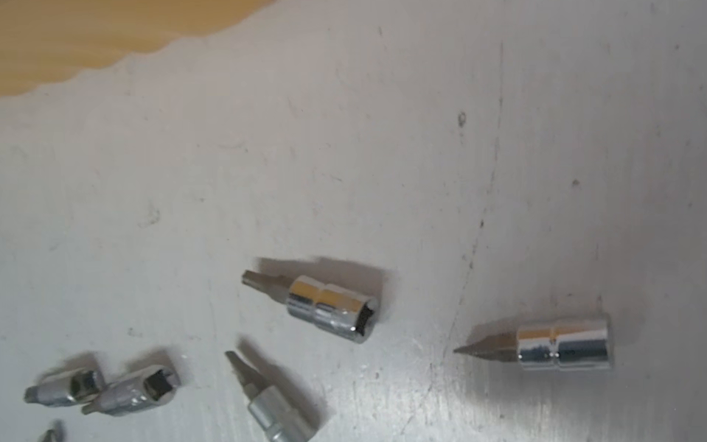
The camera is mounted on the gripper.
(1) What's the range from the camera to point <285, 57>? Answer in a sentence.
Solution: The photo places point <285, 57> at a depth of 5.1 inches.
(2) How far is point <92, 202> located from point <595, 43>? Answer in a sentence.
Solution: As the crow flies, point <92, 202> to point <595, 43> is 5.6 inches.
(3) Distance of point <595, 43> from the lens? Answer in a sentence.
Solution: Seen from the camera, point <595, 43> lies at a depth of 3.9 inches.
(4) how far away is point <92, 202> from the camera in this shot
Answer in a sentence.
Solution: From where the picture was taken, point <92, 202> is about 6.3 inches away.
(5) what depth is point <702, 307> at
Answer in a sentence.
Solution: Seen from the camera, point <702, 307> lies at a depth of 3.7 inches.
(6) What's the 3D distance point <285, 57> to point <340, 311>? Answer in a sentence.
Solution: The distance from point <285, 57> to point <340, 311> is 2.3 inches.
